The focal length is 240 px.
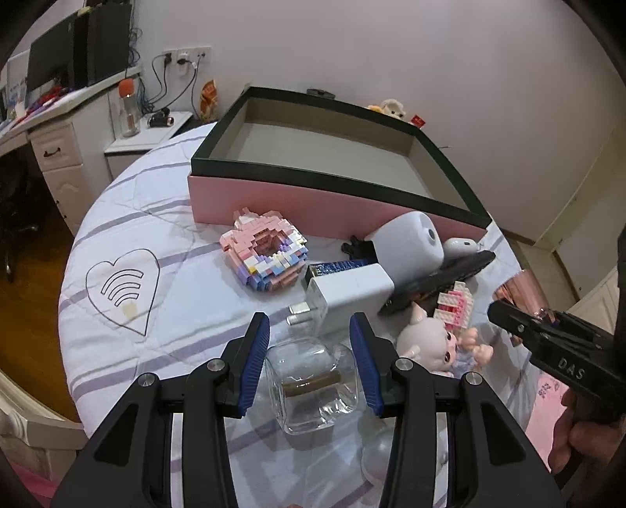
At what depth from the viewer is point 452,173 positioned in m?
0.258

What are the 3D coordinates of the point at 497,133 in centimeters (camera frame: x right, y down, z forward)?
(124.9, -80.7, 105.1)

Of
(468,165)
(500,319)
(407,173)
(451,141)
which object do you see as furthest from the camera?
(468,165)

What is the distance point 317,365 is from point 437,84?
4.570 feet

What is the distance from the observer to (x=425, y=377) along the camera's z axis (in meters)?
0.066

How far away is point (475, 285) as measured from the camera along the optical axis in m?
0.212

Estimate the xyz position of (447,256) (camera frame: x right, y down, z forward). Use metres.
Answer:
(0.127, -0.001, 0.193)

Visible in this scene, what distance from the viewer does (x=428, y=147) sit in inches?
12.10

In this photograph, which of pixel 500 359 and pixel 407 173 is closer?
pixel 500 359

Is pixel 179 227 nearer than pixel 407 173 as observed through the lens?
Yes

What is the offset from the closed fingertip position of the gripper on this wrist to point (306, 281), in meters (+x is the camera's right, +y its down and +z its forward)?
(0.000, -0.018, 0.039)

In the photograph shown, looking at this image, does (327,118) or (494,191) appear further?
(494,191)

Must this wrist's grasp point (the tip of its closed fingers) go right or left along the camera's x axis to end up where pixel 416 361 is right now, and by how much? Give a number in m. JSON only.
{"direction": "right", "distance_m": 0.063}

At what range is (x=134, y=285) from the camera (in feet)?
0.444

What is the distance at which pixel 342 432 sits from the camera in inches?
4.38

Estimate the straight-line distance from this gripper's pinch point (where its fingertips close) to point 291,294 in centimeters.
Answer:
3.6

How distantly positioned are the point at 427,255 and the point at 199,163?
0.551ft

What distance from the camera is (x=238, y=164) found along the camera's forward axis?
0.152 meters

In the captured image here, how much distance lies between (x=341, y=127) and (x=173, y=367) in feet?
1.229

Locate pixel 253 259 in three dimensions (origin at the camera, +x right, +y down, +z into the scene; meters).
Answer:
(-0.034, 0.002, 0.150)

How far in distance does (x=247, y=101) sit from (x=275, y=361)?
0.339 metres

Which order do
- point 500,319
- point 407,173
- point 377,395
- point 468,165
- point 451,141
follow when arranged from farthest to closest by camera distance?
1. point 468,165
2. point 451,141
3. point 407,173
4. point 500,319
5. point 377,395

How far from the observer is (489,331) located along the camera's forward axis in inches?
6.96

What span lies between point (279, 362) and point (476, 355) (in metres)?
0.130

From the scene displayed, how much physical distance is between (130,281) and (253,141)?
0.742ft

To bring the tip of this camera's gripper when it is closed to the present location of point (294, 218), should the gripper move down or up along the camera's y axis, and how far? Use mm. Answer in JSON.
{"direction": "up", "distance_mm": 65}

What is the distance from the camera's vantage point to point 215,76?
2.713ft
